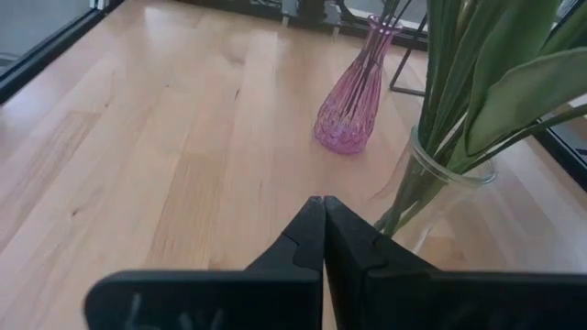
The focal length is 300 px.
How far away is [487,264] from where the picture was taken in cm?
28.4

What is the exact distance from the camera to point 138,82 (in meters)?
0.368

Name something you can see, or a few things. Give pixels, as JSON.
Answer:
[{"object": "clear vase", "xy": [440, 198]}]

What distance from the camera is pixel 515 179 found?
389mm

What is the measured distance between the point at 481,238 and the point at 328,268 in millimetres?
282

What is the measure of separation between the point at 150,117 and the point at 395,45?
0.515 m

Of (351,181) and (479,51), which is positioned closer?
(479,51)

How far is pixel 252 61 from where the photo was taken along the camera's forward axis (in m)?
0.458

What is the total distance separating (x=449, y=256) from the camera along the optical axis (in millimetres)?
282

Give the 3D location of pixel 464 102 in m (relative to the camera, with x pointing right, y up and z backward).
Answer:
(0.071, 0.026, -0.126)

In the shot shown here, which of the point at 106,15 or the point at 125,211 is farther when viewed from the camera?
the point at 106,15

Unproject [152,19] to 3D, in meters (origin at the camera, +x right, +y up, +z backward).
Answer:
(-0.237, 0.239, -0.490)

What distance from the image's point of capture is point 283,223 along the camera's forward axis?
0.269m

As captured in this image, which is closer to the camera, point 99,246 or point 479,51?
point 479,51

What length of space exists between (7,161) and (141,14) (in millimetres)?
346

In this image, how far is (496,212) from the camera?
337 mm

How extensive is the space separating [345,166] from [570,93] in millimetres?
269

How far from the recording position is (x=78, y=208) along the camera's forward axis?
0.239 metres
